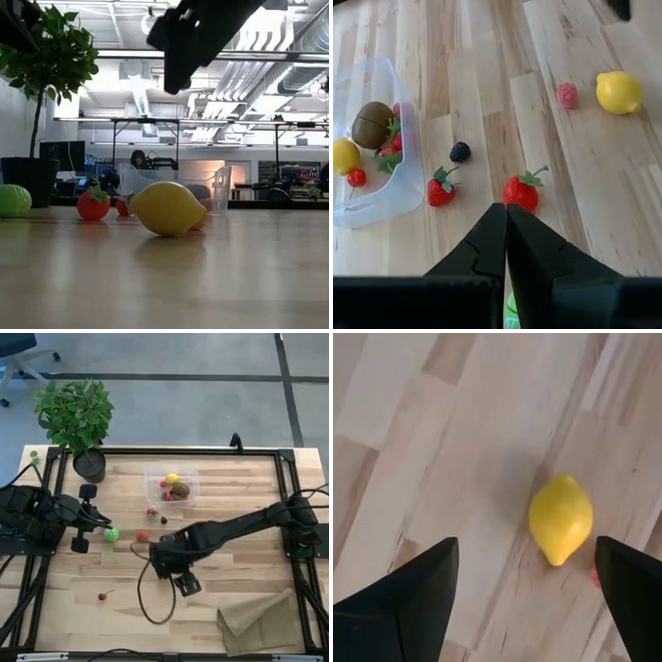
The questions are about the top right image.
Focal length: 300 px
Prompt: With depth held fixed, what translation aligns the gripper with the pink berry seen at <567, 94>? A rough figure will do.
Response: Right by 86 mm; up by 18 mm.

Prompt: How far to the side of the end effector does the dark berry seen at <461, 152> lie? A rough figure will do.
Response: Left by 37 mm.

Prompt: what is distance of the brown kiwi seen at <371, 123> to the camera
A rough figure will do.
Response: 384 mm.

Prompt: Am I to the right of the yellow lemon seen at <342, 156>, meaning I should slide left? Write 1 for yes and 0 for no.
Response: 1

